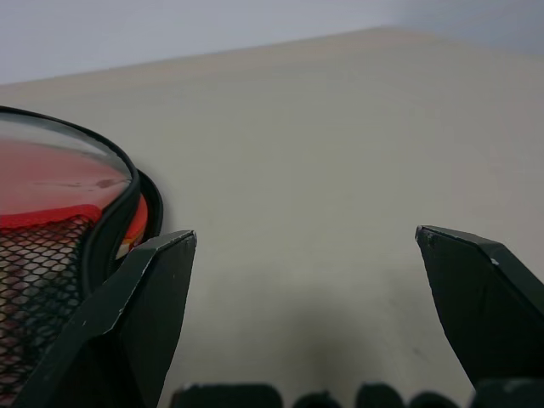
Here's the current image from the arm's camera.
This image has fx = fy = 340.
Prompt: Depth to the surface at 452,325, please. Use metres.
Response: Approx. 0.084m.

Prompt: Could you estimate how far the surface at 308,240 is from the camera (metres)?
Response: Approx. 0.175m.

Prompt: Estimate how far from the lens the surface at 125,286 is. Use metres.
Response: Approx. 0.066m.

Prompt: Estimate the camera's range to the surface at 297,276. Use metres.
Response: Approx. 0.155m.

